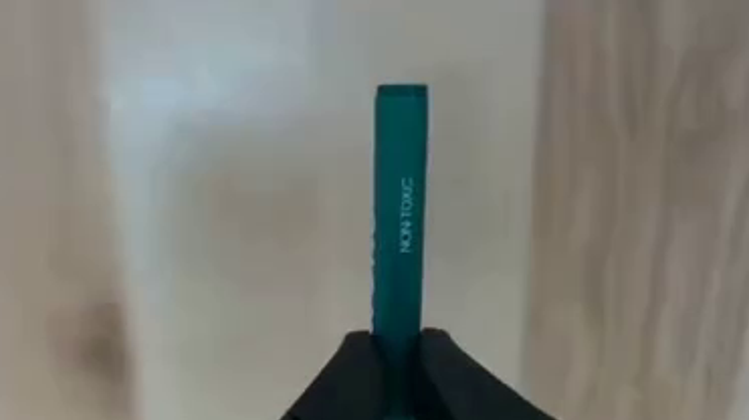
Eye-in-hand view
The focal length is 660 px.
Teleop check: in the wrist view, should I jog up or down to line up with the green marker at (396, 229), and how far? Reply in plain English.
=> Estimate: 27 mm up.
